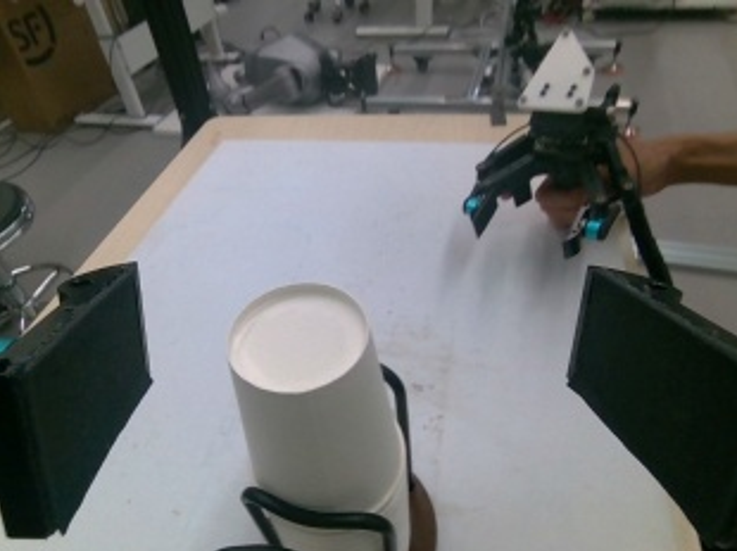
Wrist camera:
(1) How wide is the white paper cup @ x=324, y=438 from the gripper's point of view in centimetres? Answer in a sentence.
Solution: I'd estimate 5.6 cm.
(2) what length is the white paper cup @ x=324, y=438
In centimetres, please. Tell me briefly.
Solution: 9.4 cm.
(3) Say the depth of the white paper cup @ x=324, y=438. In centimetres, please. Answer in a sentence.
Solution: It's 18.9 cm away.
